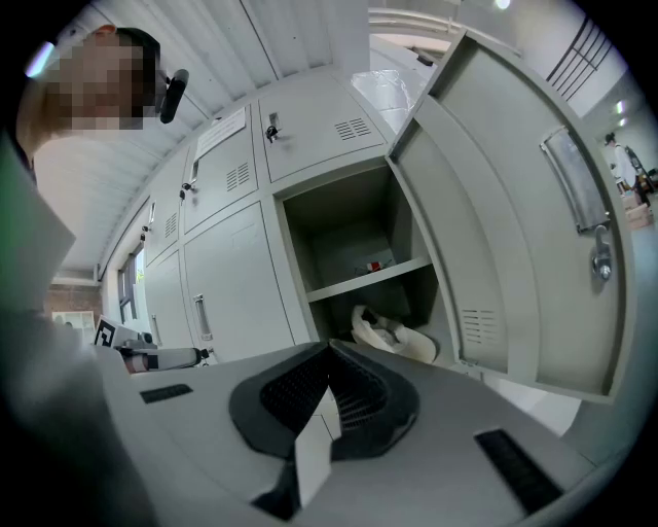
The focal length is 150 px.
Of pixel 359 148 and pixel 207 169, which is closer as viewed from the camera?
pixel 359 148

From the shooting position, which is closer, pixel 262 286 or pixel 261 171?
pixel 262 286

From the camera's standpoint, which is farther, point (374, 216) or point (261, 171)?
point (374, 216)

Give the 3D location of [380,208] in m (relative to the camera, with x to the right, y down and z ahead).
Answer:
(0.199, -0.216, 0.570)

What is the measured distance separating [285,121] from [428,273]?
1.818ft

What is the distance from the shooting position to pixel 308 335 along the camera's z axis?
0.26 m

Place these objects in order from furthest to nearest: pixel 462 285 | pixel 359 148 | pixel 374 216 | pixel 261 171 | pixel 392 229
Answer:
pixel 374 216 > pixel 392 229 > pixel 261 171 > pixel 359 148 > pixel 462 285

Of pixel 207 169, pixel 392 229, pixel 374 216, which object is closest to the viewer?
pixel 207 169

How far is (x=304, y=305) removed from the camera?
0.899ft

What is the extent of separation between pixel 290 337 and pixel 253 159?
41.0 centimetres

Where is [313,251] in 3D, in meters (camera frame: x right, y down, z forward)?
(-0.074, -0.054, 0.673)

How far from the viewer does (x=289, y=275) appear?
0.27 metres

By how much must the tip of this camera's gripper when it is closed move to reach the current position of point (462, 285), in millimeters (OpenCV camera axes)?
(217, -19, 95)

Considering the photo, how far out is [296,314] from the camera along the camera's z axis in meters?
0.26

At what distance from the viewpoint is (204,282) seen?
0.30 meters

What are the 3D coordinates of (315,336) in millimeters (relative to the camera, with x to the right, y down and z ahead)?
(-27, 133, 270)

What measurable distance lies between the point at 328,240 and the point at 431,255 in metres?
0.49

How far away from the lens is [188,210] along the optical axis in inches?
13.40

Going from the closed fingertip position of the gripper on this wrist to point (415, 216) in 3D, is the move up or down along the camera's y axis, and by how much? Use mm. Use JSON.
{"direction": "up", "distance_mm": 137}

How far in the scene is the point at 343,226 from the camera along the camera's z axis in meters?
0.67

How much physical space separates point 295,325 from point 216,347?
8.47 inches

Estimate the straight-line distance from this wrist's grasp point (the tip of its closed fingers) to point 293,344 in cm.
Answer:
18.4

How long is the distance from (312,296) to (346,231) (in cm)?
43.6

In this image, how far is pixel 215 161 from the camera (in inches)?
13.56

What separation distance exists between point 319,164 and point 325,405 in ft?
1.55

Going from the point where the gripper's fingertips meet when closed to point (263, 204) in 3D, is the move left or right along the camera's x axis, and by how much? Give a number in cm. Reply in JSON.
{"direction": "left", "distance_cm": 13.0}

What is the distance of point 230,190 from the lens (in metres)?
0.32
